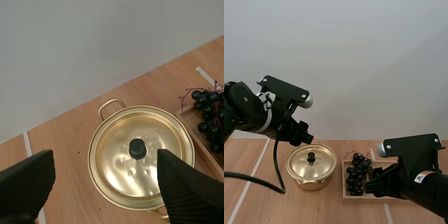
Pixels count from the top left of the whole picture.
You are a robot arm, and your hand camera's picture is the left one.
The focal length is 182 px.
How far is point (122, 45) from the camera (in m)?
0.370
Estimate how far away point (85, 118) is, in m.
0.428
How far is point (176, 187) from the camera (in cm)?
8.5
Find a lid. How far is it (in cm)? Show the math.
Location: (139, 157)
Endpoints: (106, 197), (171, 114)
Apparent span = sqrt((171 - 106)^2 + (197 - 114)^2) = 105 px
Real span: about 16.8 cm
Distance from the camera = focal length * real span / apparent span = 182 * 16.8 / 105 = 29.1 cm
